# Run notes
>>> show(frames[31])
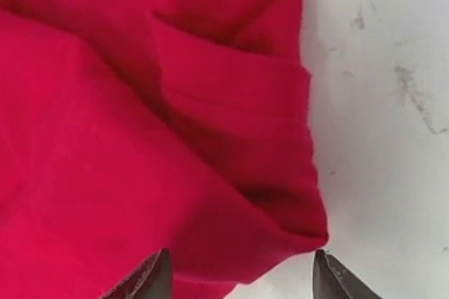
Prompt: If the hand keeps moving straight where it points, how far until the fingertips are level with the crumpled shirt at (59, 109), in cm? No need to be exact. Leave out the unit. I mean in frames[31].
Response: 5

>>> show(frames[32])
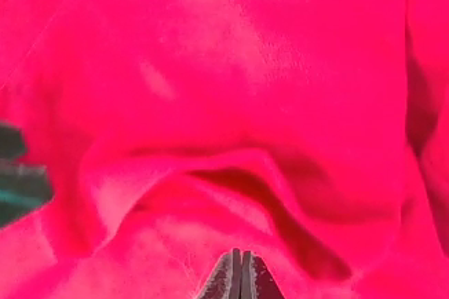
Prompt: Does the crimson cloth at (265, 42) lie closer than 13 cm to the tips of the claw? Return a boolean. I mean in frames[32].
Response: True

